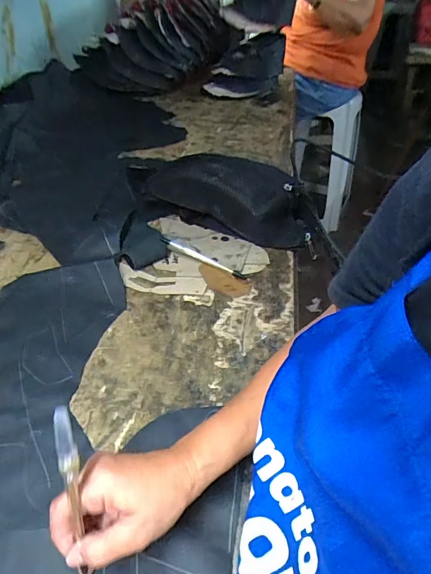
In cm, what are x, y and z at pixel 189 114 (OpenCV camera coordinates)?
(-6.5, -42.6, 100.3)

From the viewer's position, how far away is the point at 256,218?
601 mm

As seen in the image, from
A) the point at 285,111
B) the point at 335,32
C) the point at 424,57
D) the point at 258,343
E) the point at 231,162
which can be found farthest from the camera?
the point at 424,57

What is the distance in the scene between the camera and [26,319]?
506mm

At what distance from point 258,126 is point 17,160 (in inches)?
20.50

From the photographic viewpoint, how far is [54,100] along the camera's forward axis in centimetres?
89.7

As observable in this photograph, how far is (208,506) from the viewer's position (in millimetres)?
344

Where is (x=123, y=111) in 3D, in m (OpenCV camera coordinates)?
(-0.230, -0.436, 1.011)

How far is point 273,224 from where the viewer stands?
0.62 m

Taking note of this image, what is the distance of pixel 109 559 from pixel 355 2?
1.47 m

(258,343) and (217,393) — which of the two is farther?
(258,343)

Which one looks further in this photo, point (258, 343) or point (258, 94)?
point (258, 94)

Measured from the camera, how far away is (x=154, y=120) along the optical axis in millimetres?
981

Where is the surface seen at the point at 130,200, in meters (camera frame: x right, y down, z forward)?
(-0.142, -0.144, 0.670)

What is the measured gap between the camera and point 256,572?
0.26 meters

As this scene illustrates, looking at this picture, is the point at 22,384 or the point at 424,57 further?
the point at 424,57

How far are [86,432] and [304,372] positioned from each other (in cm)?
26.1

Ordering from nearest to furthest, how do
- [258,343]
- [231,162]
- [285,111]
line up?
[258,343] → [231,162] → [285,111]

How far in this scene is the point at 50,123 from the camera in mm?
843

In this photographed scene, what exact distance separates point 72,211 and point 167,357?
336mm

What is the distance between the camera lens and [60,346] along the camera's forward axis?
477 millimetres

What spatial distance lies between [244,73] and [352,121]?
0.76m

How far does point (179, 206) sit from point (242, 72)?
58.2cm
